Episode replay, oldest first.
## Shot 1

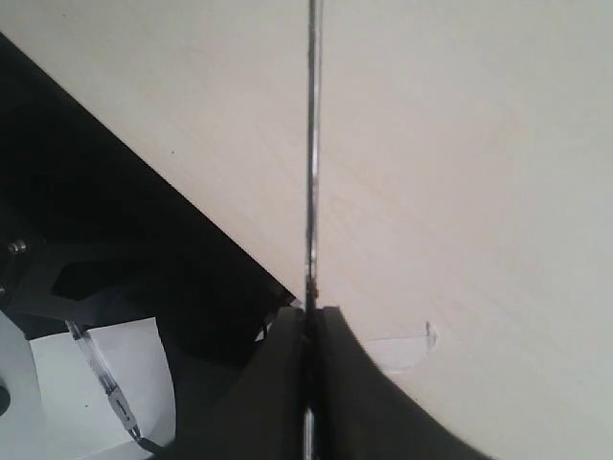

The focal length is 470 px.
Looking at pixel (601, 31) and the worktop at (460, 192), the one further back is the worktop at (460, 192).
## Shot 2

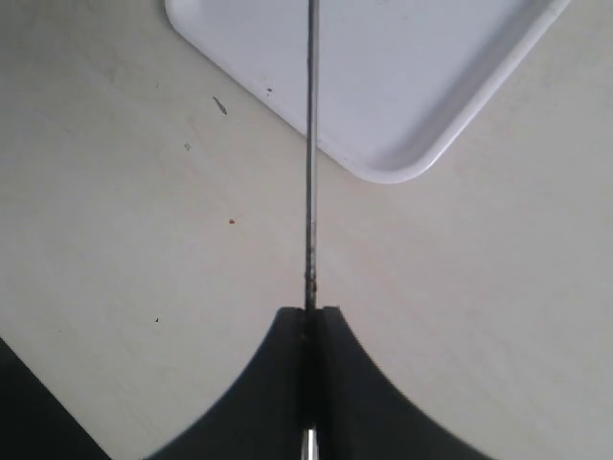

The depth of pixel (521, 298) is 22.6 cm.
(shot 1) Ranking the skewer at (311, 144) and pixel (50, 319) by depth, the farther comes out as pixel (50, 319).
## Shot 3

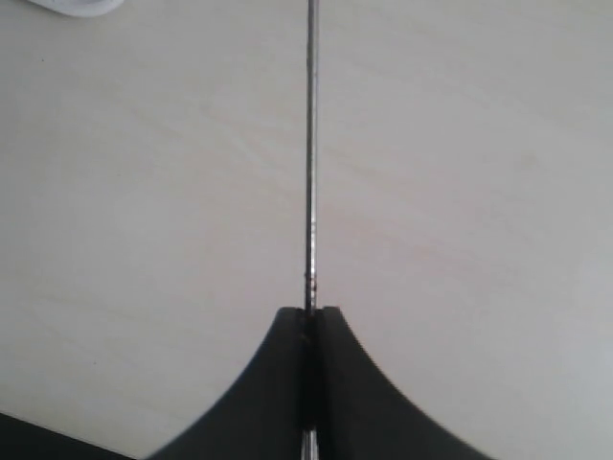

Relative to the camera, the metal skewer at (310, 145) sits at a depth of 27.3 cm.
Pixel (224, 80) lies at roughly 27.3 cm from the camera.
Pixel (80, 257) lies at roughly 27.4 cm from the camera.
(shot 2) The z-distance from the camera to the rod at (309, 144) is 26.0 cm.
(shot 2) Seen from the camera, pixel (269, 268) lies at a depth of 26.7 cm.
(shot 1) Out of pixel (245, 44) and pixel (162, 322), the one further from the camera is pixel (162, 322).
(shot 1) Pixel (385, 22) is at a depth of 21.4 cm.
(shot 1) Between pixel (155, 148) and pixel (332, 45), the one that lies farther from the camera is pixel (155, 148).
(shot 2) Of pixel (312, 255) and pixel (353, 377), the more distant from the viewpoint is pixel (312, 255).
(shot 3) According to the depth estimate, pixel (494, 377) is 27.5 cm from the camera.
